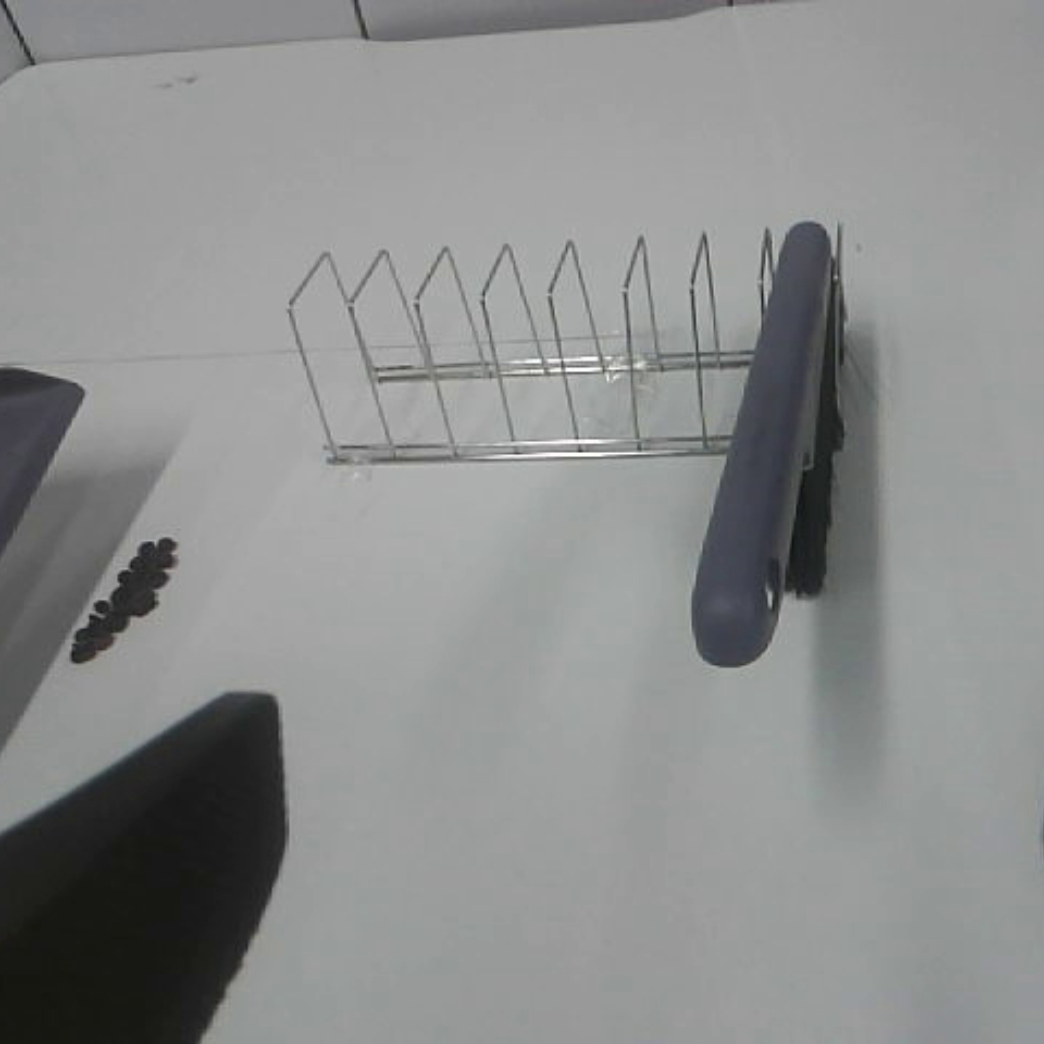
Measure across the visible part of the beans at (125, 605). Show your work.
True size ≈ 8.2 cm
Endpoints: (81, 663), (175, 540)
Size in the image = √((175 - 81)² + (663 - 540)²) = 155 px
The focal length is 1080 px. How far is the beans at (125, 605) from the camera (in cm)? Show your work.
Distance = focal length × true size / size in the image = 1080 × 8.2 / 155 = 57.1 cm
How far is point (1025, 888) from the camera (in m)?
0.404
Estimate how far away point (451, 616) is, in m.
0.537
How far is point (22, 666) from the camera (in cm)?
54.0
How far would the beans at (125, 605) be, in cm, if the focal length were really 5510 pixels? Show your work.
Distance = focal length × true size / size in the image = 5510 × 8.2 / 155 = 291.5 cm
